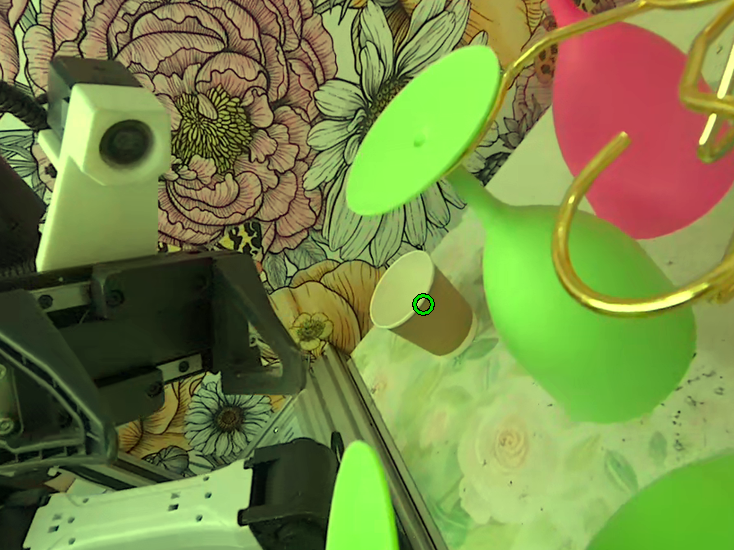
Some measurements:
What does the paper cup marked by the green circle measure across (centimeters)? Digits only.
7.4
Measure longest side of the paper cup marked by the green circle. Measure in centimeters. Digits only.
10.8
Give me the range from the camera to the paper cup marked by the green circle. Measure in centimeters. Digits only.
53.6
